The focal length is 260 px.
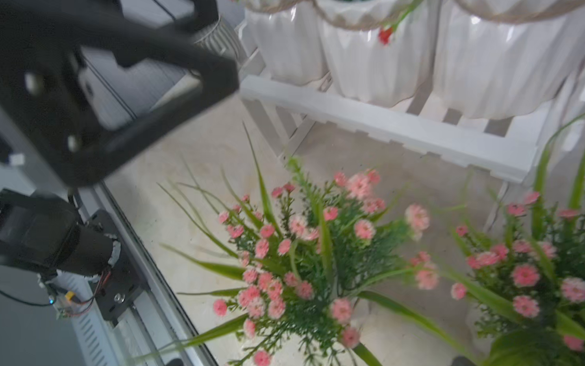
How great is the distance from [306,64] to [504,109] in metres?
0.168

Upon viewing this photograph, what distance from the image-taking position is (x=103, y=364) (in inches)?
14.37

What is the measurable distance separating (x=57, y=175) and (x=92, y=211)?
46.4 centimetres

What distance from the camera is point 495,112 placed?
0.563ft

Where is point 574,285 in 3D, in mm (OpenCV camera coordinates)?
(140, 47, 112)

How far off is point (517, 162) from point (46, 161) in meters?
0.233

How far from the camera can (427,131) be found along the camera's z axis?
0.188 metres

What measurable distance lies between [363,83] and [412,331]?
0.725 ft

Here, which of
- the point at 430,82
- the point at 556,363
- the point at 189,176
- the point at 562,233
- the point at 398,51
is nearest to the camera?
the point at 556,363

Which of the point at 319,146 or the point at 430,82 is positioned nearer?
the point at 430,82

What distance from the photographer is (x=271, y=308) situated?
5.61 inches

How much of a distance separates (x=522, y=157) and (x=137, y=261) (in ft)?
1.582

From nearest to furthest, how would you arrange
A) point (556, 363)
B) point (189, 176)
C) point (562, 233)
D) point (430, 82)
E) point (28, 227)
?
1. point (556, 363)
2. point (562, 233)
3. point (430, 82)
4. point (28, 227)
5. point (189, 176)

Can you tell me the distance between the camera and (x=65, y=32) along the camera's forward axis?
9.2cm

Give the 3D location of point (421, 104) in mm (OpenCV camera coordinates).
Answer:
(103, -57, 204)

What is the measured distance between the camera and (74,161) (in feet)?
0.372

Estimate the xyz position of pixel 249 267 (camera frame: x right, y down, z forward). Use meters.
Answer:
(-0.028, 0.054, 0.178)

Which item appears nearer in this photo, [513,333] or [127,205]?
[513,333]

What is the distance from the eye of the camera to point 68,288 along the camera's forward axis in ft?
1.451

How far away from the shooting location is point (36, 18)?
0.088 m

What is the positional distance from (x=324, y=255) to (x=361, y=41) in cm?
13.5

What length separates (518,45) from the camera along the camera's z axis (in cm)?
14.1

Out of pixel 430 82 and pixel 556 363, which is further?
pixel 430 82
